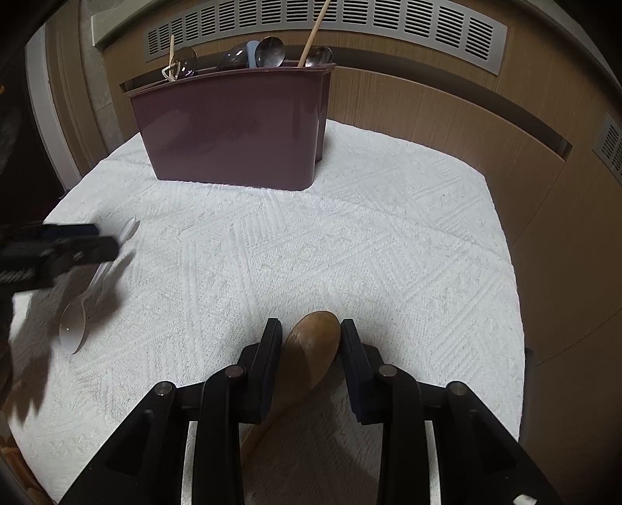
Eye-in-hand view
(1) So how far away from us is the spot at <175, 367> in this picture? Give it in centimetres.
Solution: 10.7
(2) How far from the camera would you say the spot at <352, 171> is? Give it in centimetres.
Solution: 21.8
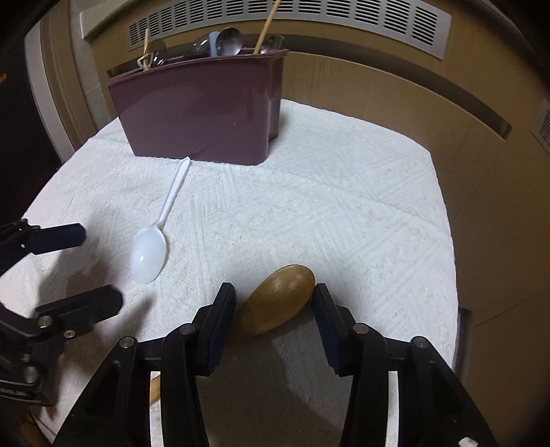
(3) So how far away from us is the wooden spoon near <277, 298> in this picture? Give it in centimetres.
Solution: 10.6
(4) How far from the camera would you say the spot at <398, 153> is? Give it in centimetres.
Solution: 21.4
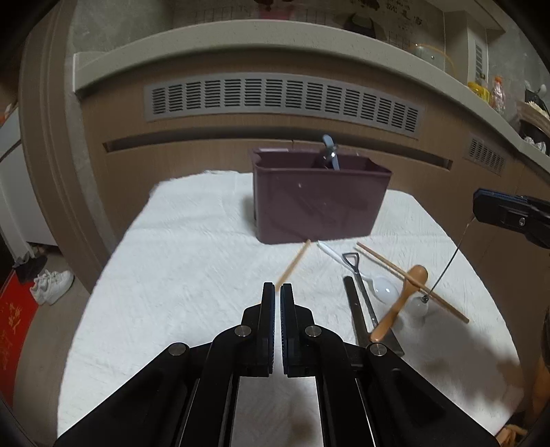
(5) So how far away from us is the chopstick near <292, 264> in this picture? Give it in centimetres.
Solution: 25.4
(6) How far from the camera would you say the shovel-handled spoon near <361, 285> is? Give it in centimetres.
Solution: 23.1
